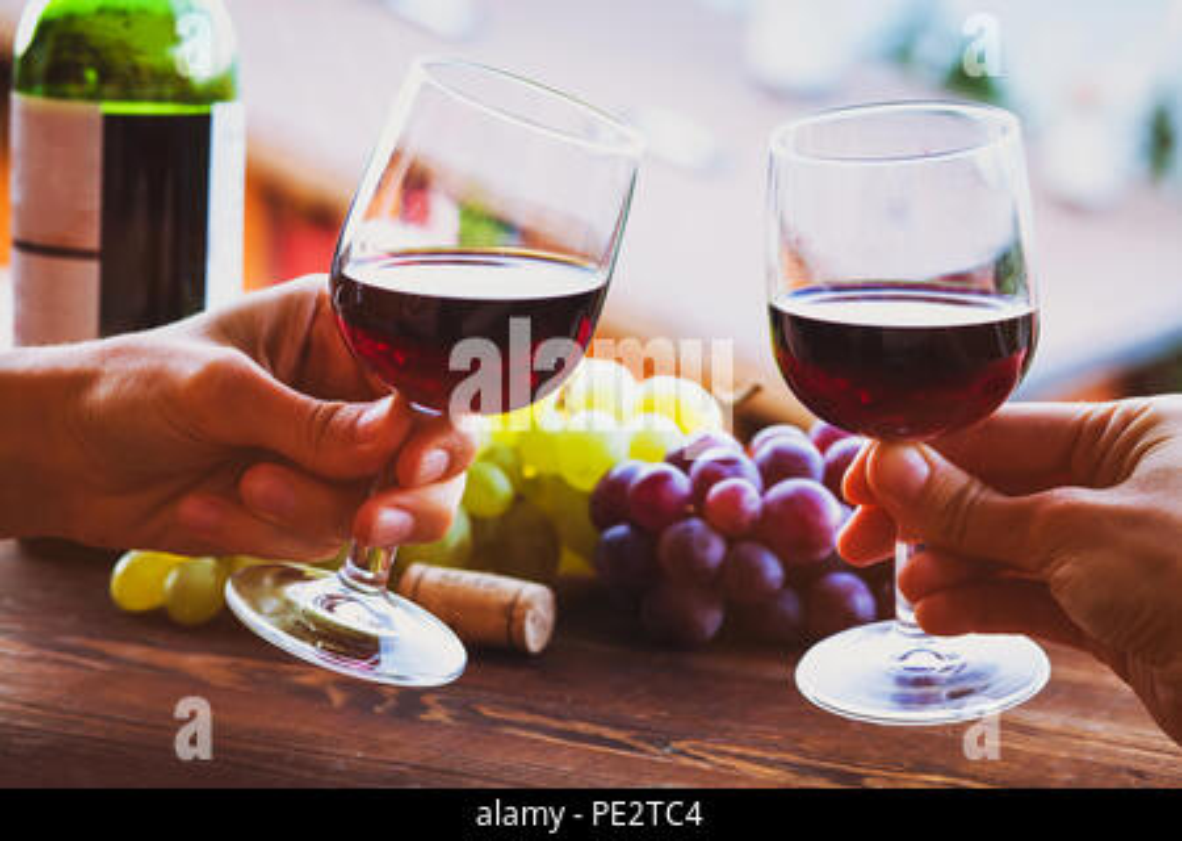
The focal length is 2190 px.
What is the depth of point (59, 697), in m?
0.553
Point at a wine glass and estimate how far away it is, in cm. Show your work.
Pixel: (453, 314)
Edge pixels: (332, 666), (531, 82)
Span in pixels = √((531 − 332)² + (666 − 82)²) = 617 px
Real span ≈ 14.7 cm
Depth = focal length × real span / span in pixels = 2190 × 14.7 / 617 = 52.2 cm
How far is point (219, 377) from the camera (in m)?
0.560
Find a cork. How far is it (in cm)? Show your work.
Pixel: (484, 605)
Edge pixels: (400, 579), (552, 626)
Span in pixels = √((552 − 400)² + (626 − 579)²) = 159 px
Real span ≈ 4.3 cm
Depth = focal length × real span / span in pixels = 2190 × 4.3 / 159 = 59.2 cm
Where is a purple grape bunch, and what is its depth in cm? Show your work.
Pixel: (736, 540)
Edge pixels: (592, 521), (883, 571)
Span in pixels = √((883 − 592)² + (571 − 521)²) = 295 px
Real span ≈ 8.3 cm
Depth = focal length × real span / span in pixels = 2190 × 8.3 / 295 = 61.6 cm
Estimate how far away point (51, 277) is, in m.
0.643
